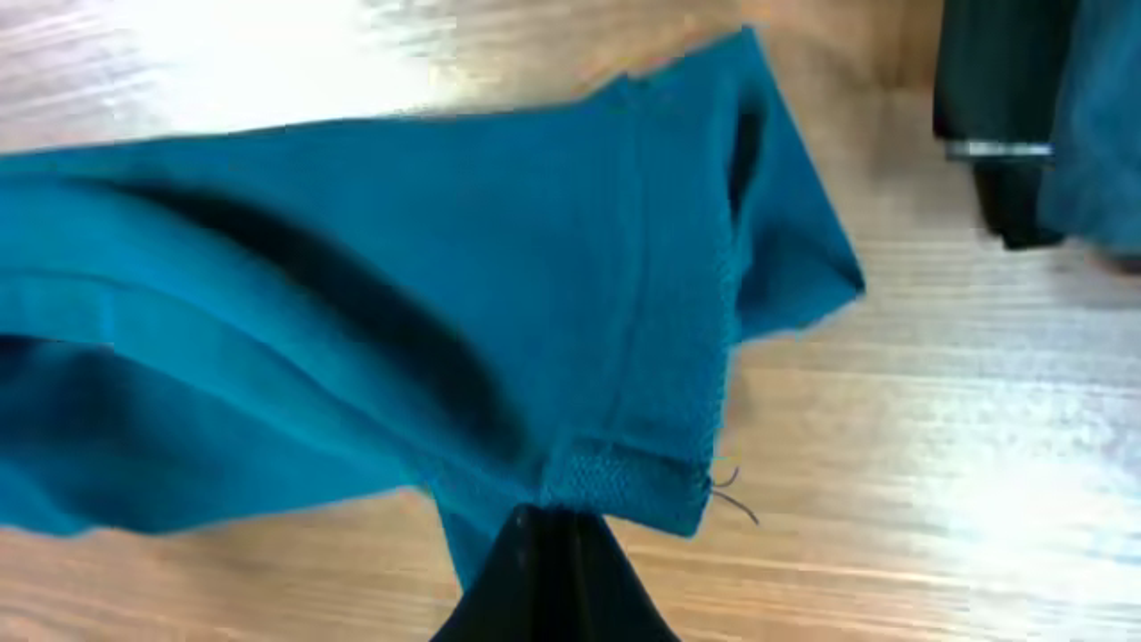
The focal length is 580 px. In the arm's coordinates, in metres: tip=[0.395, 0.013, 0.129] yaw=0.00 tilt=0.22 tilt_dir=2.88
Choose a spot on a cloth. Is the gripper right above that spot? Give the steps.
Cloth: pixel (1091, 186)
Where the gripper would land: (645, 282)
Error right in the image: about 0.100 m
Error up in the image: about 0.050 m
Image right, in the arm's axes = (cos(yaw), sin(yaw)) = (cos(0.00), sin(0.00)) = (1.000, 0.000)
Image up, in the arm's axes = (-sin(yaw), cos(yaw)) = (0.000, 1.000)
Move = error right * image right + error up * image up = 0.100 * (1.000, 0.000) + 0.050 * (0.000, 1.000) = (0.100, 0.050) m
Target = tip + move = (0.395, 0.013) + (0.100, 0.050) = (0.495, 0.063) m
Distance to move = sqrt(0.100^2 + 0.050^2) = 0.112 m
Lined up (within 0.02 m)? 0.112 >= 0.02, so no
